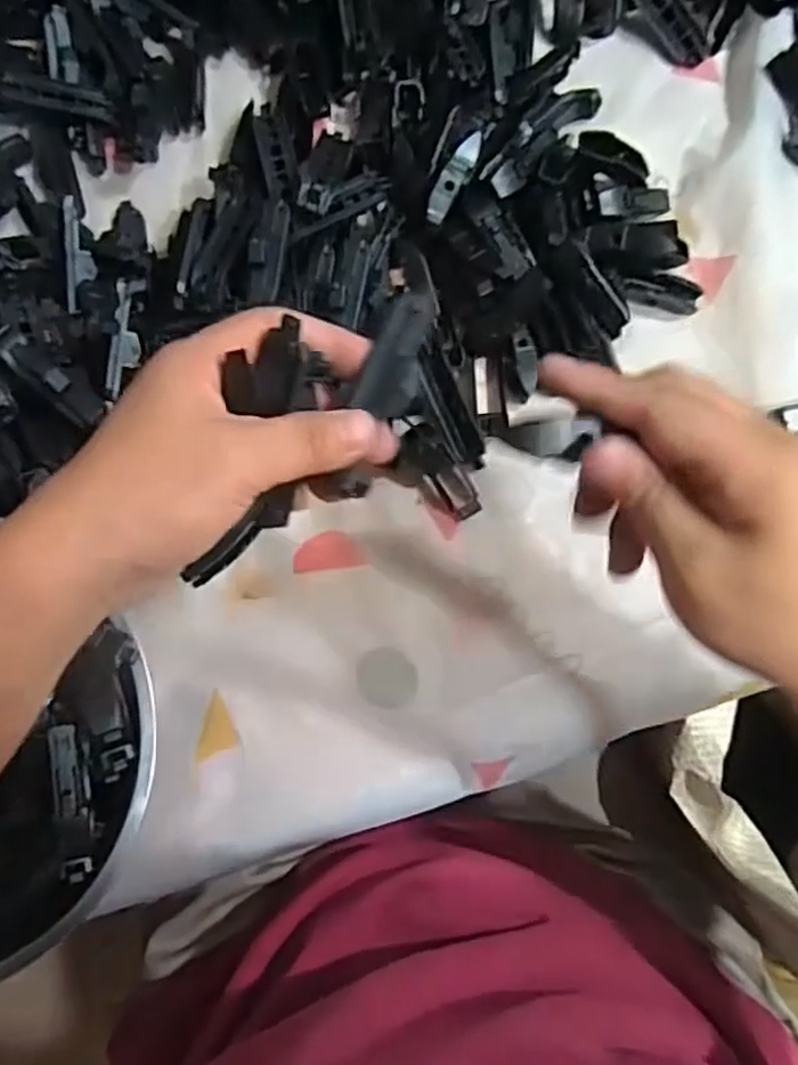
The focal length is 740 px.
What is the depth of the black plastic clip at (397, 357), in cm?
25.6
